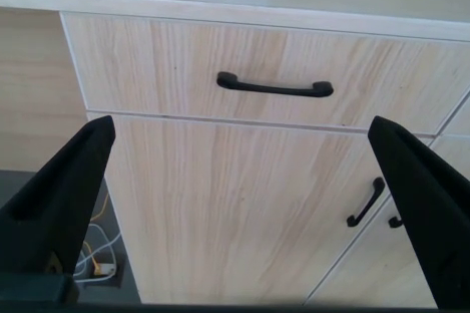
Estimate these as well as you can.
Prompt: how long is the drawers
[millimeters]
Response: 448 millimetres

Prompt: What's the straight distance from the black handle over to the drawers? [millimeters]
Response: 89 millimetres

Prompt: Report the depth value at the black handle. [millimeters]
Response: 372 millimetres

